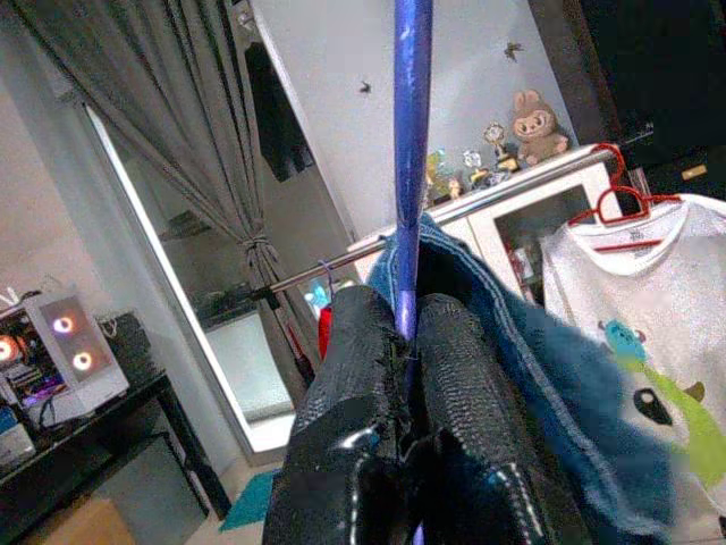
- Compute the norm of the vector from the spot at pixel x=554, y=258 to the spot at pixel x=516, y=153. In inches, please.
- roughly 26.8 inches
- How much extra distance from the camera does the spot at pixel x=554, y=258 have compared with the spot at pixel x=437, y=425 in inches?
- Depth difference is 31.4 inches.
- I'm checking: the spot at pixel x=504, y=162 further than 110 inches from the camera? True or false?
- False
